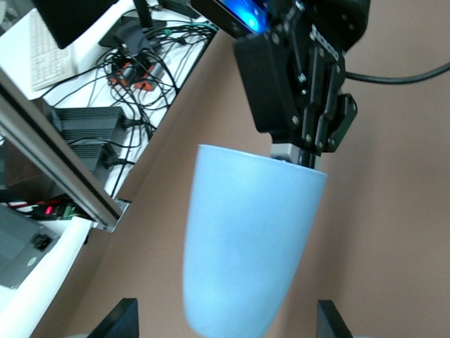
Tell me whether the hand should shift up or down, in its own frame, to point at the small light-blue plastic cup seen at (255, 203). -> Up.
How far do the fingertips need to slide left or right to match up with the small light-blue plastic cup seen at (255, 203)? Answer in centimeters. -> Right 1.5 centimeters.
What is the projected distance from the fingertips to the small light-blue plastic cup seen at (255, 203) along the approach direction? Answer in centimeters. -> 3.3 centimeters.
